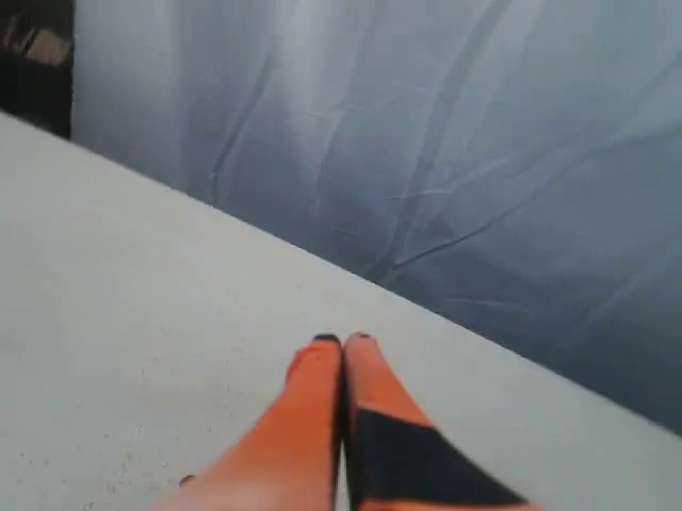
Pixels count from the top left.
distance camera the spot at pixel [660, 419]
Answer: 29.9 inches
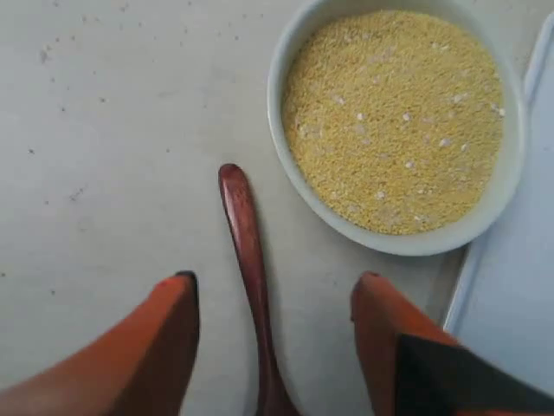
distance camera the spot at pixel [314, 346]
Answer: 8.5 inches
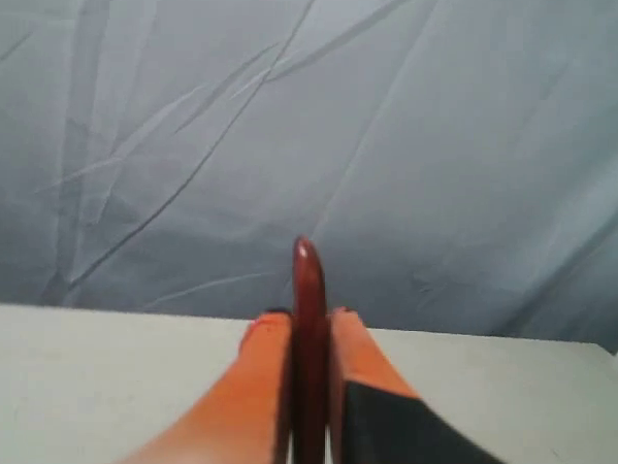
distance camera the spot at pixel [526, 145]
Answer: 27.3 inches
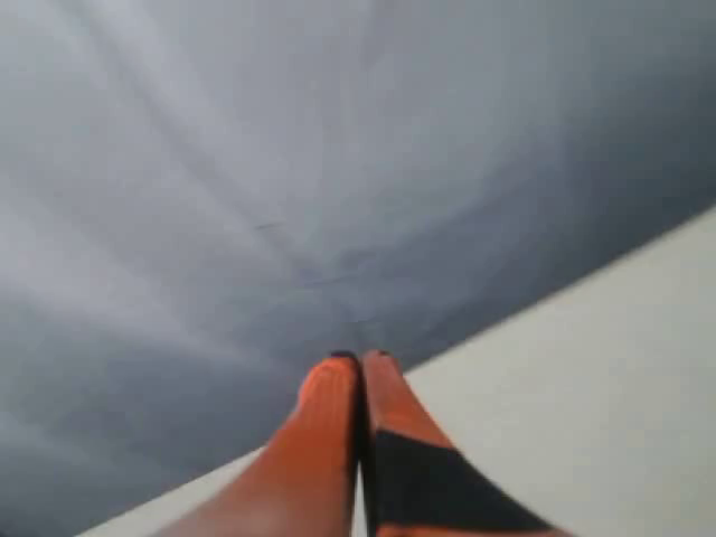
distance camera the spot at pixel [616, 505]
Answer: 13.1 inches
